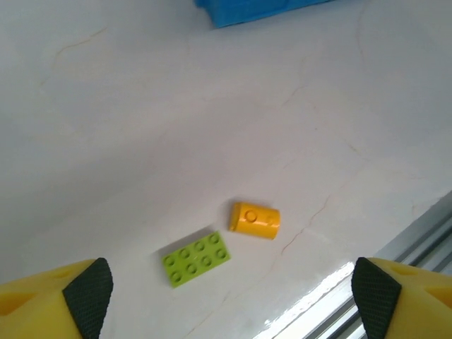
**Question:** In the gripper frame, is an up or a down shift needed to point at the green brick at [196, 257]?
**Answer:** down

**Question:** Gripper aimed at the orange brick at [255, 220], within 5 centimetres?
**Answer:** nope

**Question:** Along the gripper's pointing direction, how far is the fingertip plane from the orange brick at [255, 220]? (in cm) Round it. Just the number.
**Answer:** 16

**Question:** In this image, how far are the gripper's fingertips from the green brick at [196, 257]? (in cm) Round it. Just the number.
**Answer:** 19

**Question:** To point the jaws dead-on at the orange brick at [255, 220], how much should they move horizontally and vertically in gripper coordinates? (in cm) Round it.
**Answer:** right by 3 and down by 10

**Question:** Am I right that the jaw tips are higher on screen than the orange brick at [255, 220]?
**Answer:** nope

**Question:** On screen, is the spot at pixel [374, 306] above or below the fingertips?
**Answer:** below

